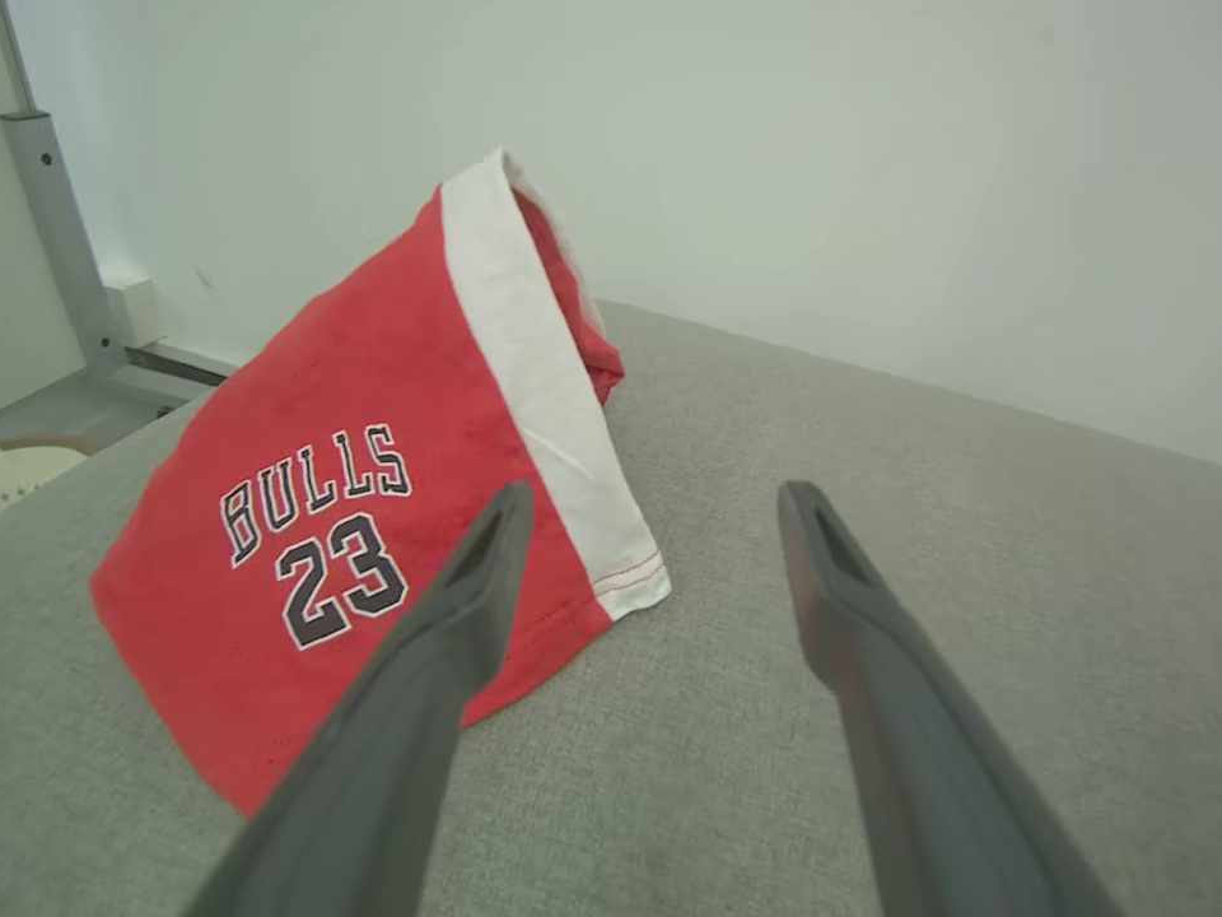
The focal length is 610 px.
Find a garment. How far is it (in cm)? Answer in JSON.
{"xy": [423, 392], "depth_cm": 19.4}
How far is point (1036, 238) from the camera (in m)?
0.528
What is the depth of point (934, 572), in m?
0.264
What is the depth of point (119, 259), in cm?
81.3
